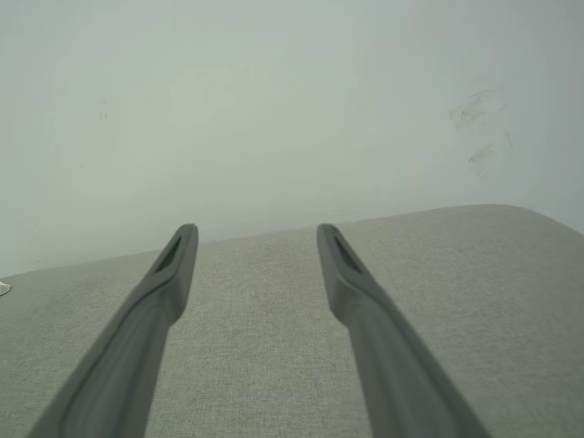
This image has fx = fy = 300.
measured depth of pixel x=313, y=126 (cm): 61
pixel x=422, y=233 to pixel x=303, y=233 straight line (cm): 17
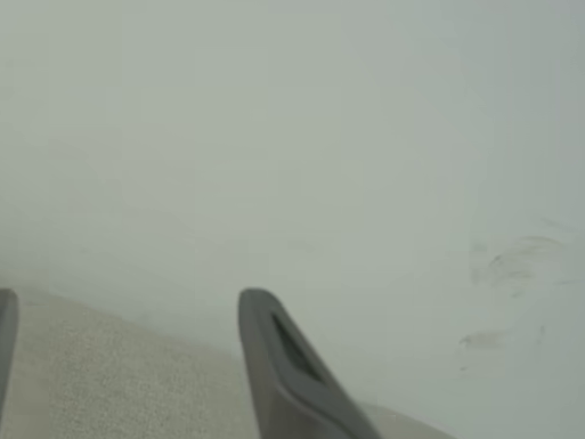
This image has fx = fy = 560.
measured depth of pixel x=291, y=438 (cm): 8
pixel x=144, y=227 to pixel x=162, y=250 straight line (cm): 3
